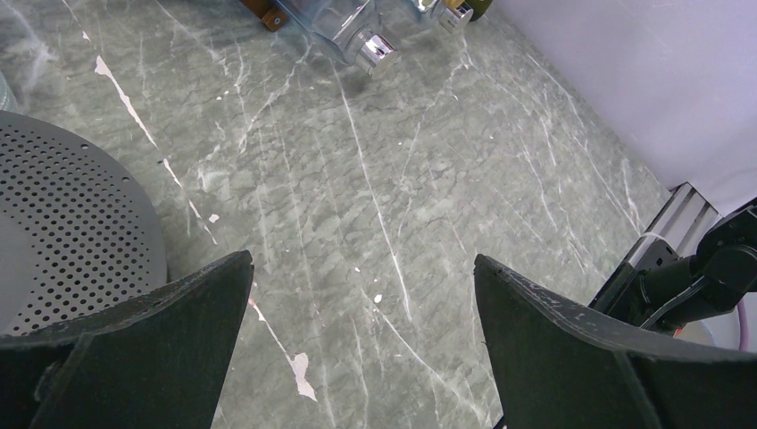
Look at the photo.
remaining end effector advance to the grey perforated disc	0.028 meters
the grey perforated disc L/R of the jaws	left
